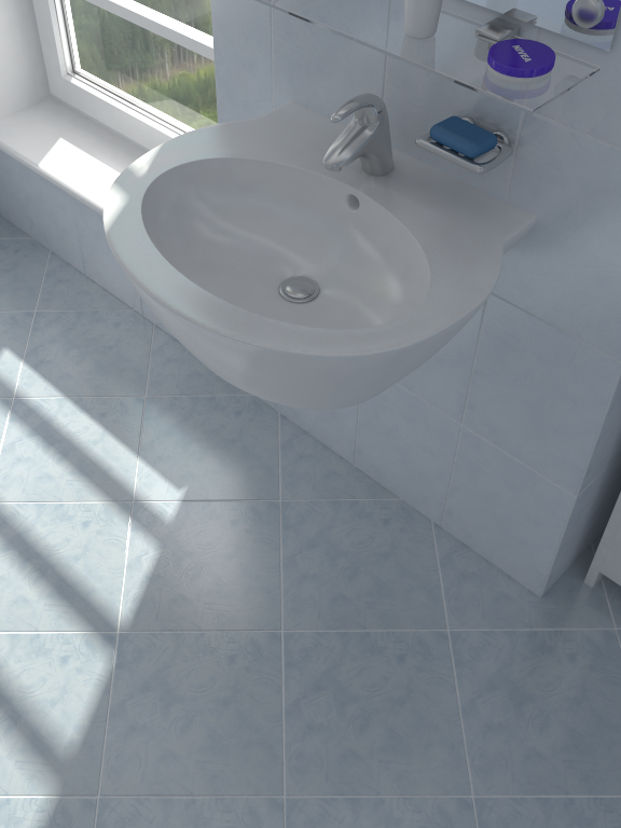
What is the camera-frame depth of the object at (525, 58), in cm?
121.5
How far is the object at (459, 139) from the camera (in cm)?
139.7
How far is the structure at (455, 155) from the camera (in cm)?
141.4
